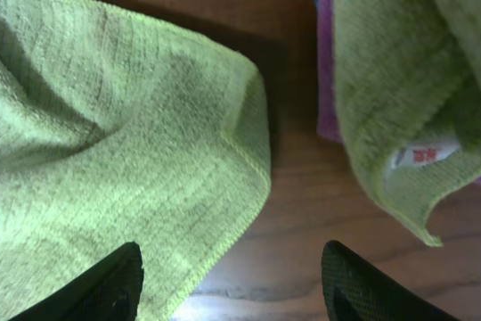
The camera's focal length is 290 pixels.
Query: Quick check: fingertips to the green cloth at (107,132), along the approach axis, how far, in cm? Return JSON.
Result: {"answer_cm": 8.5}
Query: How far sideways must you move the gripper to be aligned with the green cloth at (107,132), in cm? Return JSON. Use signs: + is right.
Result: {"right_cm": -7.0}
